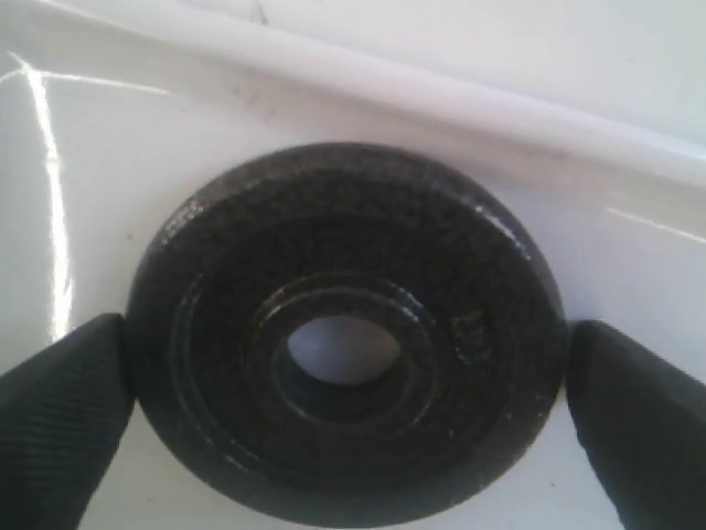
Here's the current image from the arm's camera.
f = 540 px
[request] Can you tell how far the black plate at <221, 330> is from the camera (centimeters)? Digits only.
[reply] 10.7
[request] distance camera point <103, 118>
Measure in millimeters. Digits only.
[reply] 113
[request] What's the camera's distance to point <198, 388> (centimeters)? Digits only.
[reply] 11.1
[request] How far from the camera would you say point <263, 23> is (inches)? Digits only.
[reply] 4.1
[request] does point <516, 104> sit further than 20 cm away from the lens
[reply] No.
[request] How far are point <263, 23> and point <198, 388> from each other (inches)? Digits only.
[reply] 2.9
